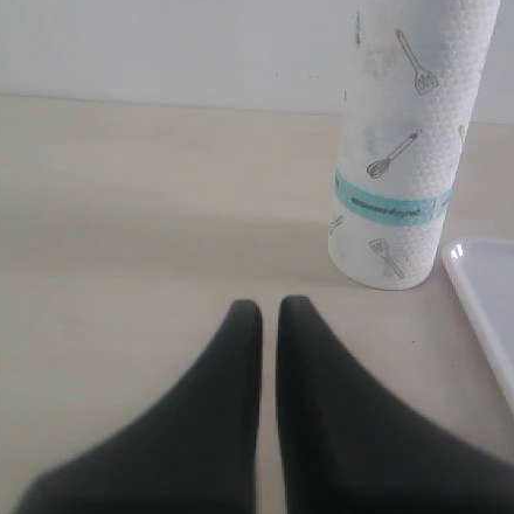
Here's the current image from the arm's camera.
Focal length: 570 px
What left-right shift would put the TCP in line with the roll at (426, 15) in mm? Right by 83 mm
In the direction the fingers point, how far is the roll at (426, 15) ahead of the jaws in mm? About 229 mm
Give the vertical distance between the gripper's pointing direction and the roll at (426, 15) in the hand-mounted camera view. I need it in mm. Up by 62 mm
